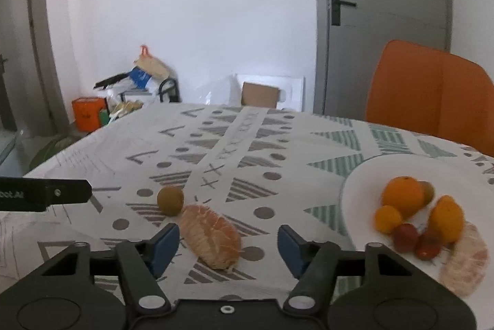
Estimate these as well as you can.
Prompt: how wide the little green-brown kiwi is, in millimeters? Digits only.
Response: 26

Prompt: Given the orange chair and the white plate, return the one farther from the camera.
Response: orange chair

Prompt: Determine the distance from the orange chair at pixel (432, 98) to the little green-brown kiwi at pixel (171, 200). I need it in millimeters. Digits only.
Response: 687

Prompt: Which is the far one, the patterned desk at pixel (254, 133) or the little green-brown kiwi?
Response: patterned desk

